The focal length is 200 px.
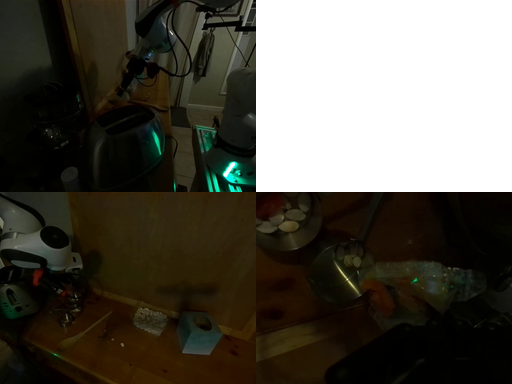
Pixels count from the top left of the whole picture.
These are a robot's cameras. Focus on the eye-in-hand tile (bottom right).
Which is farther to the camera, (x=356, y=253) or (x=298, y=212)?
(x=356, y=253)

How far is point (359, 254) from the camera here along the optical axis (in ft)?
0.882

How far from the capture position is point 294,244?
0.201 metres

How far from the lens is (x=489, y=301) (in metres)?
0.578

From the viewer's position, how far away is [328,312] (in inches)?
12.88

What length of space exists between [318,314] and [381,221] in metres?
0.174

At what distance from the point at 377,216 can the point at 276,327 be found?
212 mm

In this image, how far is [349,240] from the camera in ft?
0.825

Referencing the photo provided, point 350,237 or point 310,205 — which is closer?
point 310,205

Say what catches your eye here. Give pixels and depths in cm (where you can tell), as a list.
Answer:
- clear plastic bag (414, 279)
- shiny metal cup (332, 284): 26.0 cm

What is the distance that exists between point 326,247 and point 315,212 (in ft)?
0.119

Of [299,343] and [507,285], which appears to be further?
[507,285]

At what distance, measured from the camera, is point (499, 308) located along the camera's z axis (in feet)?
1.867

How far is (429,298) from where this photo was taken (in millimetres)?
149

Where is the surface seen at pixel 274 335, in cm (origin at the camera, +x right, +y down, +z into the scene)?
(-15.6, 6.9, 29.7)

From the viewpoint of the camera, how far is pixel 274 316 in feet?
0.926

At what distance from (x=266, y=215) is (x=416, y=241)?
0.671ft

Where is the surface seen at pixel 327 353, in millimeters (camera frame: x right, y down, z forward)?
(-84, 99, 302)
